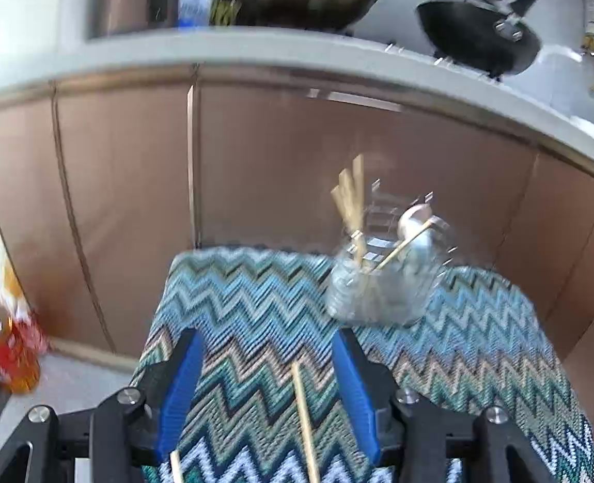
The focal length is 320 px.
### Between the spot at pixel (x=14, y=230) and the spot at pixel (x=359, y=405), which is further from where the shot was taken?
The spot at pixel (x=14, y=230).

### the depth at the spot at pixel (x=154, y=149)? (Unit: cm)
42.8 cm.

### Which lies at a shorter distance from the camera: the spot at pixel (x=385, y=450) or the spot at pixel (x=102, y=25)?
The spot at pixel (x=385, y=450).

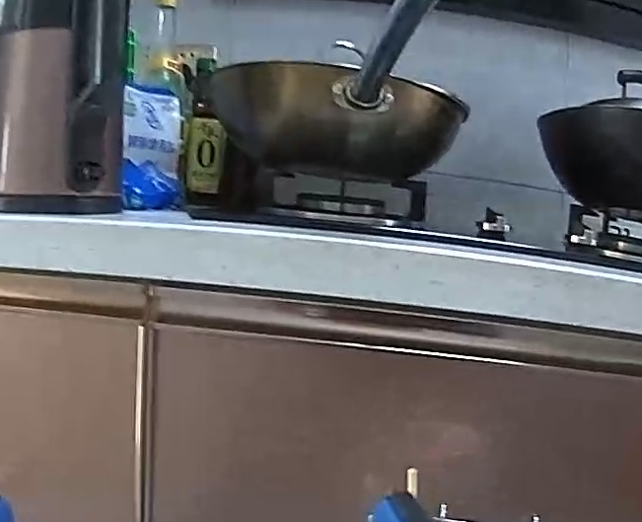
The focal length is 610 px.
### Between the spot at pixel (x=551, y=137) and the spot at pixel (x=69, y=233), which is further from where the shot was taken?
The spot at pixel (x=551, y=137).

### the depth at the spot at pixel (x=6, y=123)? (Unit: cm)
50.8 cm.

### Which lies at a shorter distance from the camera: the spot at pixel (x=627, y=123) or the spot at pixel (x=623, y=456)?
The spot at pixel (x=623, y=456).

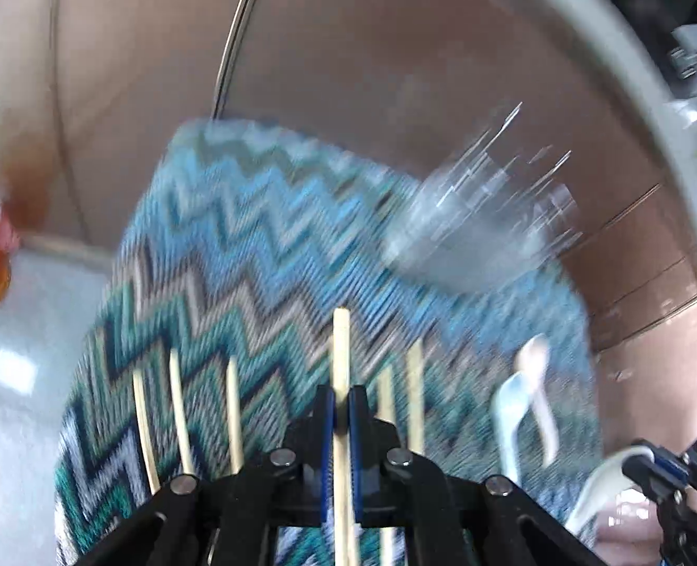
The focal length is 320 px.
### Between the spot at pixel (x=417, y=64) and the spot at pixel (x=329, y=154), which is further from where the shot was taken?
The spot at pixel (x=329, y=154).

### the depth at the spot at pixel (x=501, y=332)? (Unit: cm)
32.4 cm.

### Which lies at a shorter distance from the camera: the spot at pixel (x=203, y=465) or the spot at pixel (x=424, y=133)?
The spot at pixel (x=203, y=465).

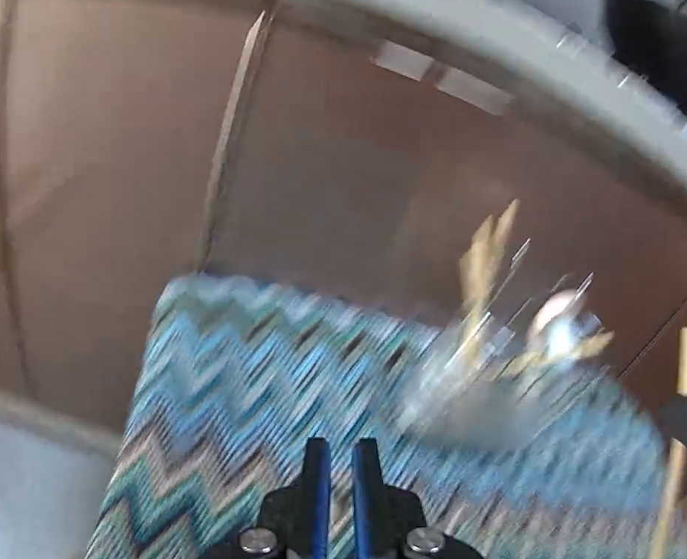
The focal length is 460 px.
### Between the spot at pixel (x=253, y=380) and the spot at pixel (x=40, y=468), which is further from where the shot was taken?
The spot at pixel (x=40, y=468).

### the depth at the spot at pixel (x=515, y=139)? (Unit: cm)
37.3 cm.

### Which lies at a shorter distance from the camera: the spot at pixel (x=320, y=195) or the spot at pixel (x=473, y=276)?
The spot at pixel (x=473, y=276).

